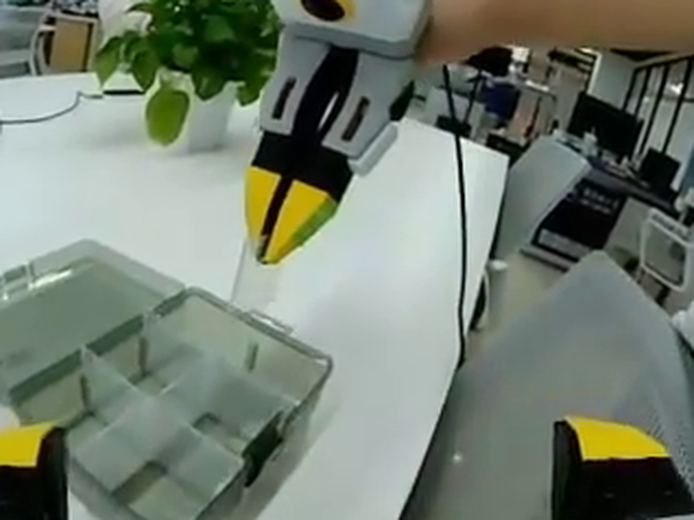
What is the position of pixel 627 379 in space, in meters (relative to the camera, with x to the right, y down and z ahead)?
(0.162, 0.070, 0.224)

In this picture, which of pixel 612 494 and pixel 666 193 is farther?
pixel 666 193

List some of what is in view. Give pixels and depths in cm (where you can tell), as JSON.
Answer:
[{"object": "potted plant", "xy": [188, 57], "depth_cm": 61.2}, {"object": "box", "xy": [132, 385]}, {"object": "divider", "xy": [245, 278]}]

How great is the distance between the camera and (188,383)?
275mm

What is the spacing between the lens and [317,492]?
0.815ft

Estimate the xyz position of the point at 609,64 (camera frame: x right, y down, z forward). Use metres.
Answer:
(3.418, -2.388, 4.794)

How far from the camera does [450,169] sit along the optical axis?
1.172 m

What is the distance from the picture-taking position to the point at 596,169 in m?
2.550

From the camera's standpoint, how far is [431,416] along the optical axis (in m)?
0.335

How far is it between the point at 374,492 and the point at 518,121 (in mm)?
5567

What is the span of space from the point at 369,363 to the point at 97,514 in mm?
243

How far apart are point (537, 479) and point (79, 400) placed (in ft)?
0.879

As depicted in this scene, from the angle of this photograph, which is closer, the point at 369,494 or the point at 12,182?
the point at 369,494

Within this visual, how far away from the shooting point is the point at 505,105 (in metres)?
5.061

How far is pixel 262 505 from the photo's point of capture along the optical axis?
229 mm

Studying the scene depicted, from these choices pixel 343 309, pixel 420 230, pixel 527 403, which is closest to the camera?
pixel 527 403

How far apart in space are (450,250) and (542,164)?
81.6 cm

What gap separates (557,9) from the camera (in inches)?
9.81
